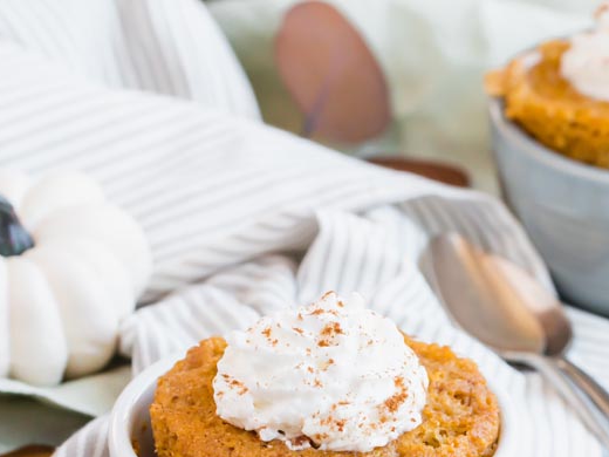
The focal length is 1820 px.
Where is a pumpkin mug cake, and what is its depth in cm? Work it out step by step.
Position in the image: (321, 416)
Edge pixels: (152, 418), (499, 414)
Span in pixels = √((499 - 152)² + (418 - 414)²) = 347 px
Real span ≈ 7.8 cm
Distance = focal length · real span / span in pixels = 1820 · 7.8 / 347 = 40.9 cm
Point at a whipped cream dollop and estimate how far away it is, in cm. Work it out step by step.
Position in the image: (321, 376)
Edge pixels: (216, 376), (426, 381)
Span in pixels = √((426 - 216)² + (381 - 376)²) = 210 px
Real span ≈ 4.7 cm
Distance = focal length · real span / span in pixels = 1820 · 4.7 / 210 = 40.7 cm
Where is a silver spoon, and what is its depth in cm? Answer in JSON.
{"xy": [544, 349], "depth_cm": 54.6}
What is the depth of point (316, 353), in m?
0.411
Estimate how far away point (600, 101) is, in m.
0.579
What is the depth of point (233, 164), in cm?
58.2
